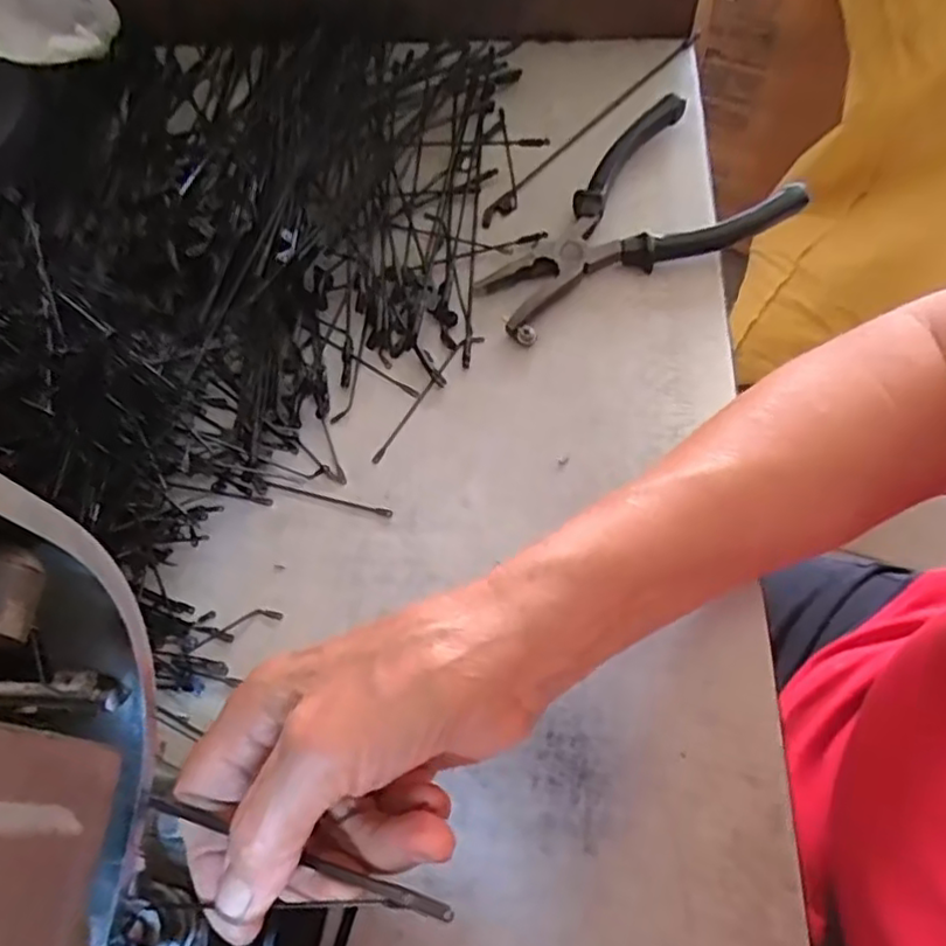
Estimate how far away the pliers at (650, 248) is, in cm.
39.1
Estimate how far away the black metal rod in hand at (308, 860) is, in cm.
21.4
